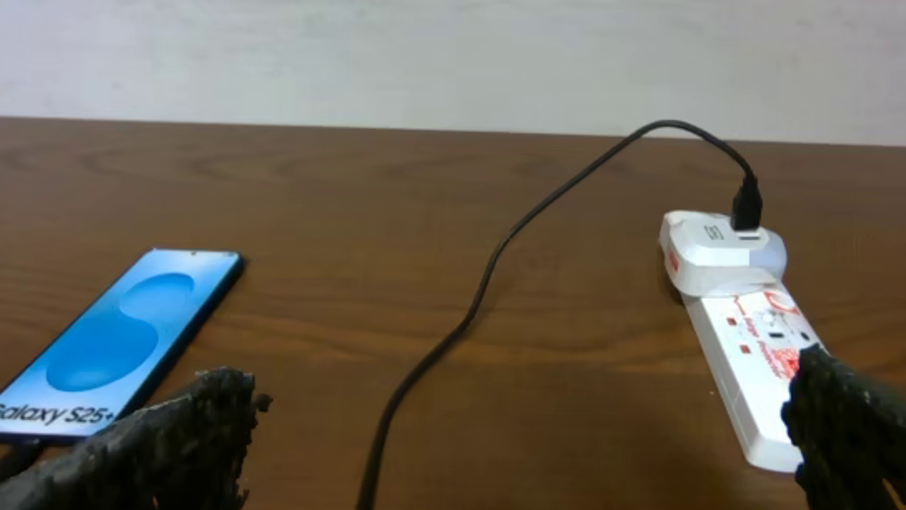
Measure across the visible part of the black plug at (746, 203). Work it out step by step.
True span ~ 3.4 cm
Opposite edges: (746, 177), (746, 230)
Span in pixels = 230 - 177 = 53 px
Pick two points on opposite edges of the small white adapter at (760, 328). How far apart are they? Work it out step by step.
True span ~ 6.3 cm
Opposite edges: (705, 352), (800, 312)
Span in pixels = sqrt((800 - 705)**2 + (352 - 312)**2) = 103 px
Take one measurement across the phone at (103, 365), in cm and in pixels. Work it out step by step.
True span ~ 15.2 cm
Opposite edges: (28, 439), (219, 251)
Span in pixels = sqrt((219 - 28)**2 + (439 - 251)**2) = 268 px
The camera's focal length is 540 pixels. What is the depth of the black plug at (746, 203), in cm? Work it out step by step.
Distance = focal length * true span / span in pixels = 540 * 3.4 / 53 = 34.6 cm
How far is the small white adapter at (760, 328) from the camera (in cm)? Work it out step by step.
Distance = focal length * true span / span in pixels = 540 * 6.3 / 103 = 33.0 cm
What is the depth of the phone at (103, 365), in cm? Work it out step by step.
Distance = focal length * true span / span in pixels = 540 * 15.2 / 268 = 30.6 cm
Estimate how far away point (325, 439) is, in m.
0.275
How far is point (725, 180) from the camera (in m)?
0.526
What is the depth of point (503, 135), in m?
0.607
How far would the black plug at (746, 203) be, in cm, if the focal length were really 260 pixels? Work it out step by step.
Distance = focal length * true span / span in pixels = 260 * 3.4 / 53 = 16.7 cm
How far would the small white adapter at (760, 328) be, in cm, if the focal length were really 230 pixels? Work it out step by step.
Distance = focal length * true span / span in pixels = 230 * 6.3 / 103 = 14.1 cm
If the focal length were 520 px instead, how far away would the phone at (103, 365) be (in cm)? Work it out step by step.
Distance = focal length * true span / span in pixels = 520 * 15.2 / 268 = 29.5 cm
